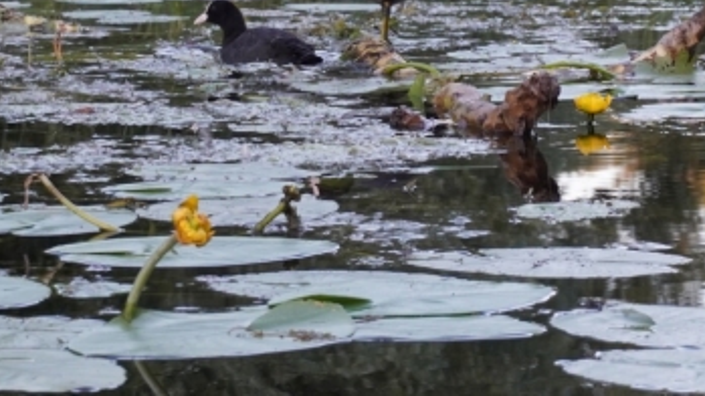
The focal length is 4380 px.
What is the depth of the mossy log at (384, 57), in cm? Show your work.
Endpoints: (351, 42), (413, 75)
Actual size ≈ 14.4 cm
Size in the image = sqrt((413 - 351)^2 + (75 - 42)^2) = 70 px
Distance from the camera = focal length * actual size / size in the image = 4380 * 14.4 / 70 = 901.0 cm
